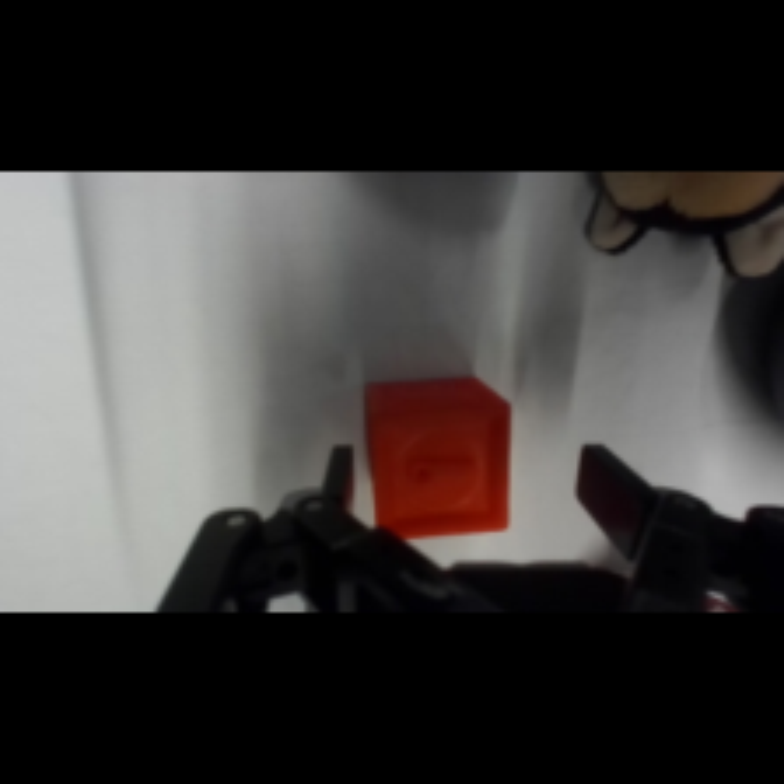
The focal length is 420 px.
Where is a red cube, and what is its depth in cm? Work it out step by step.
Location: (439, 456)
Endpoints: (369, 458), (505, 458)
Apparent size = 505 - 369 = 136 px
Real size ≈ 5.4 cm
Depth = focal length * real size / apparent size = 420 * 5.4 / 136 = 16.7 cm
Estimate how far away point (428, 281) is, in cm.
19.6
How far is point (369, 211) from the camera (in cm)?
18.8
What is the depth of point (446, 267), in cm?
19.5
